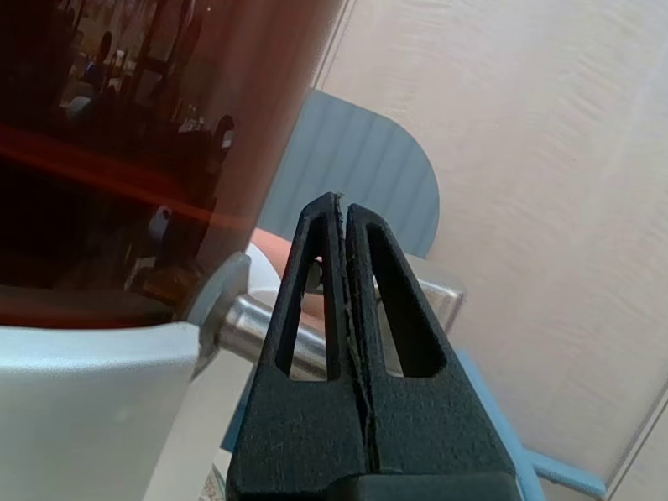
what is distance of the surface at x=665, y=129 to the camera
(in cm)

103.2 cm

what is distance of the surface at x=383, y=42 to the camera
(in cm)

101.8 cm

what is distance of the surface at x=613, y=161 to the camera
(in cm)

104.1 cm

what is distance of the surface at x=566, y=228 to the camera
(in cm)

105.7 cm

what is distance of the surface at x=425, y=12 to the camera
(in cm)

100.6 cm

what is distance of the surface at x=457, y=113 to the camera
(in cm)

103.6 cm

